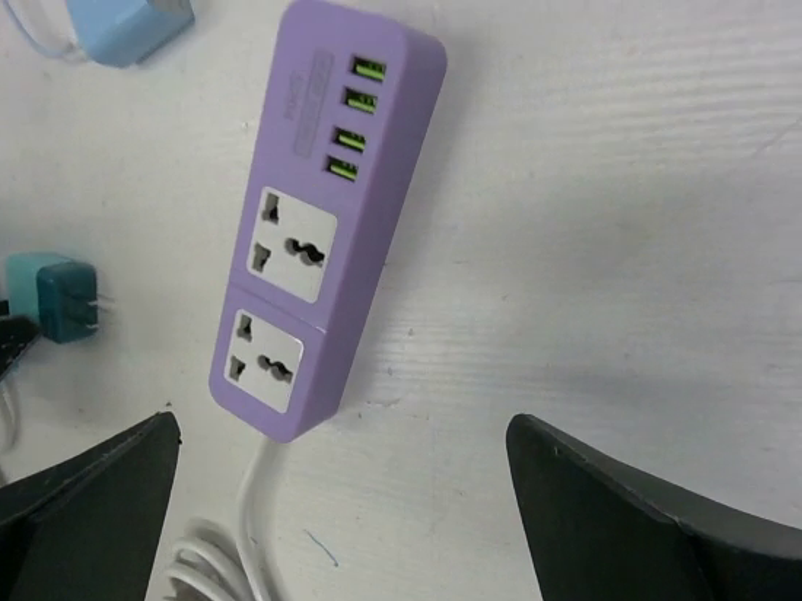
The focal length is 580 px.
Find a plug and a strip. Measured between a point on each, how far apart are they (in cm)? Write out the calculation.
Plug: at (56, 296), depth ≈ 29.8 cm
Strip: at (322, 219), depth ≈ 19.7 cm
Gap in the image plane ≈ 14.5 cm
Depth gap = 29.8 - 19.7 = 10.1 cm
Straight-line distance = √(gap in the image plane² + depth gap²) = √(14.5² + 10.1²) = 17.7 cm
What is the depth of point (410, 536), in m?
0.25
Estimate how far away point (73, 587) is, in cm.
9.4
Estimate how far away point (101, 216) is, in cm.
29.8
